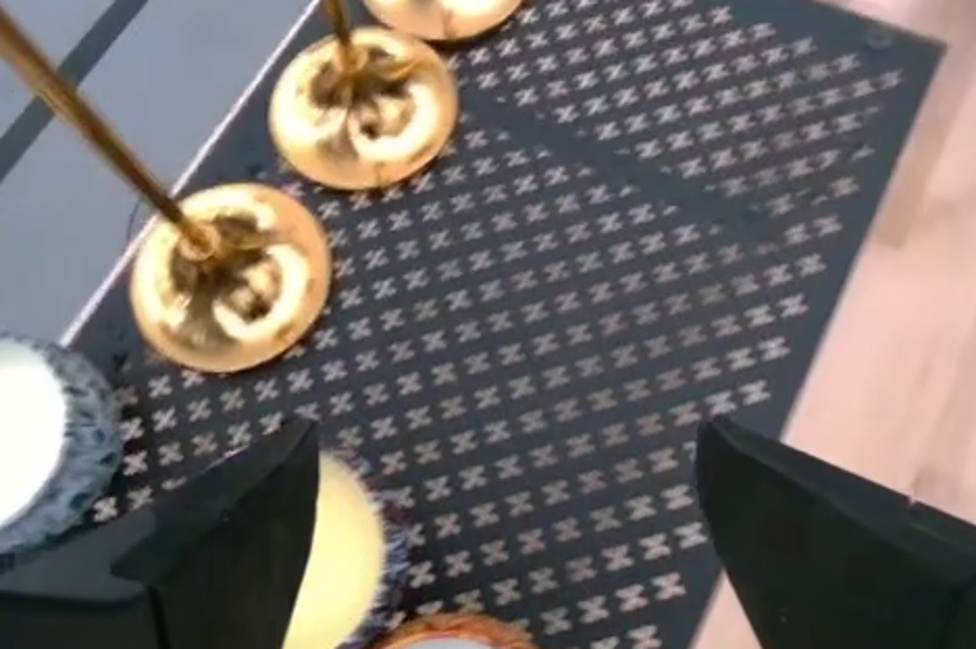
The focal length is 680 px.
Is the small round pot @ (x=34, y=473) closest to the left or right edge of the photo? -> left
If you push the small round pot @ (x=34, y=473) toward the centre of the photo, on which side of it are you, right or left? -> left
